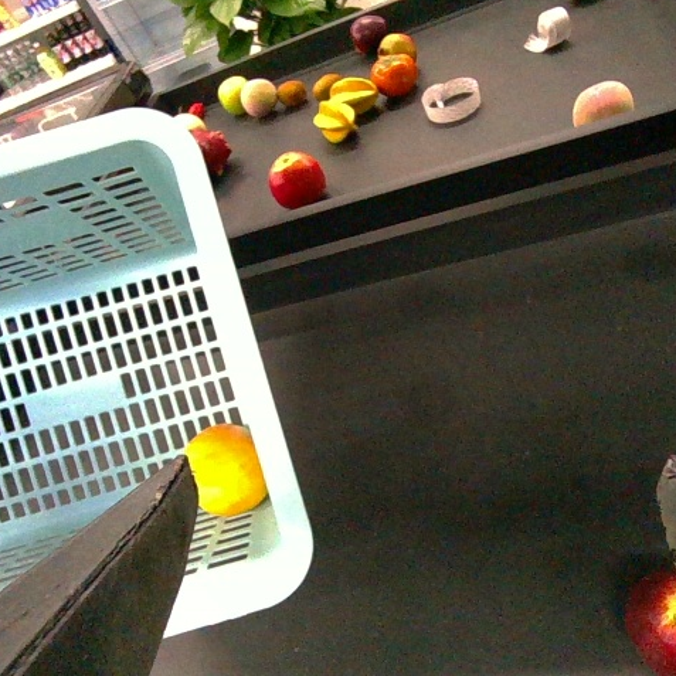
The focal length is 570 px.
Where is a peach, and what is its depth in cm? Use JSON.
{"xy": [601, 102], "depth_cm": 76.4}
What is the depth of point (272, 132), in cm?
120.4
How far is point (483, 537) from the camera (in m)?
0.511
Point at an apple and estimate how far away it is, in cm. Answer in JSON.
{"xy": [295, 179], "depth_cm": 93.4}
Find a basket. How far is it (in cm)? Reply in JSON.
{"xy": [84, 350], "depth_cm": 50.1}
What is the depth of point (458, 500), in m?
0.543
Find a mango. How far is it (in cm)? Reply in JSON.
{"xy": [226, 468], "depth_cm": 40.4}
